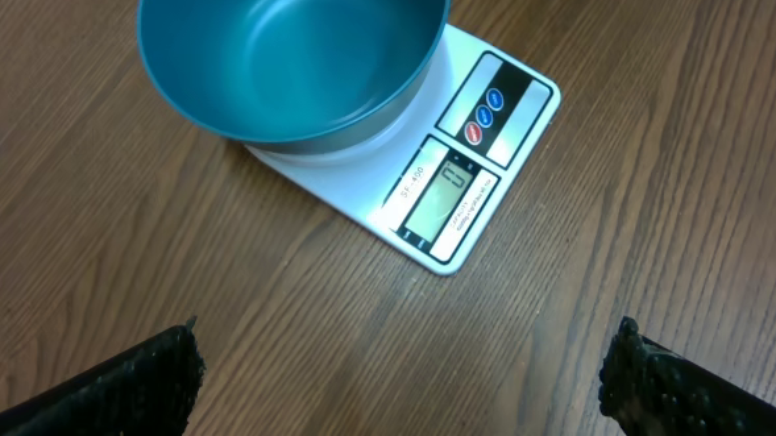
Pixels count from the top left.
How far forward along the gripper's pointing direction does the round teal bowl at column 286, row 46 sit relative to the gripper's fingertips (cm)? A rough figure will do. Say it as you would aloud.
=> Twenty-three centimetres.
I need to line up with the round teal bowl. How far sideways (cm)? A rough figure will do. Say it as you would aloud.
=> Eight centimetres left.
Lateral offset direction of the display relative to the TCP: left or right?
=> Right.
